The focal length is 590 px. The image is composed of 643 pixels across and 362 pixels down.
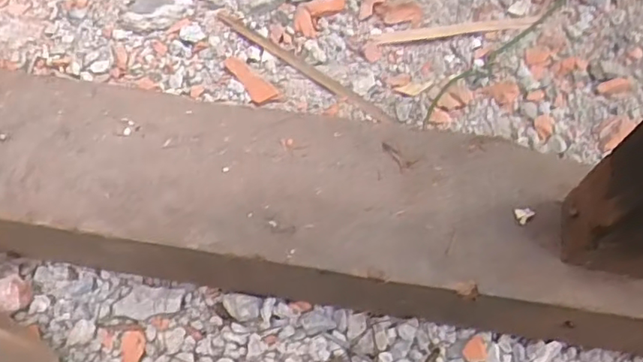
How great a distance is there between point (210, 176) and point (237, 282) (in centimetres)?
10.1

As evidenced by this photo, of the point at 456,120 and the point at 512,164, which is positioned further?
the point at 456,120

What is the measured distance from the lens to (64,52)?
58.6 centimetres

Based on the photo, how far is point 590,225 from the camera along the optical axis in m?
0.36

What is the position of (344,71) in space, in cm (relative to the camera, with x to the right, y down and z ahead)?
(2.2, -10.9, 58.7)

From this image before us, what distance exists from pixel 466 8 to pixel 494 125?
157 mm

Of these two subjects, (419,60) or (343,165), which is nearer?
(343,165)

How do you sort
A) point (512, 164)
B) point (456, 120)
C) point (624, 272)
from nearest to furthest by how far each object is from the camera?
1. point (624, 272)
2. point (512, 164)
3. point (456, 120)

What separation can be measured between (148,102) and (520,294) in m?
0.30

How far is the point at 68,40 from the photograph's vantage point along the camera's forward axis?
0.59 m

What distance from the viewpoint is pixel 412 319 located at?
443 mm

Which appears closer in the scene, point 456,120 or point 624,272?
point 624,272

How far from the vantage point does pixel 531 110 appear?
1.824ft

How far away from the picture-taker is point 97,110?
0.45 metres

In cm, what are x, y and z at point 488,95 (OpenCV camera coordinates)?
(16.1, -8.2, 56.6)

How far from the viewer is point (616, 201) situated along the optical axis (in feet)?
1.08

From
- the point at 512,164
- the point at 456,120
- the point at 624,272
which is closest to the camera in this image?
the point at 624,272

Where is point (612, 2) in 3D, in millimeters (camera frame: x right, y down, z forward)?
(309, -189, 628)

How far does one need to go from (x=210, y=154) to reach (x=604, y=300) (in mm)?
286

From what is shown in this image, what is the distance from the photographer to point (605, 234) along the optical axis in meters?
0.34

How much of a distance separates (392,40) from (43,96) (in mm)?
334

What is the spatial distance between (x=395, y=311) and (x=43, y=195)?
0.892 feet

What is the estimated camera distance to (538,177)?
41.5 cm
